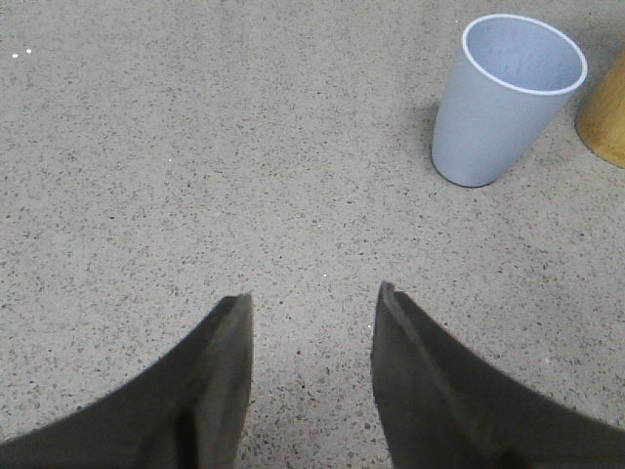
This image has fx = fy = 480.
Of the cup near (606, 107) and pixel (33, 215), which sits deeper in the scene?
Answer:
the cup near (606, 107)
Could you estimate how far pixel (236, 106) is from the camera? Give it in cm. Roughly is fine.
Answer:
40 cm
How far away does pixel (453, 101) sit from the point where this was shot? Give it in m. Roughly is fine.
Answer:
0.32 m
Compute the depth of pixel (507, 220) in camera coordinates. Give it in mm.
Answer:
356 mm
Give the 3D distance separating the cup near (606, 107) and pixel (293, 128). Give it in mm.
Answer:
250 mm
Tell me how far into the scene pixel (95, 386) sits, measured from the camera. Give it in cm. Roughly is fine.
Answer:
26 cm
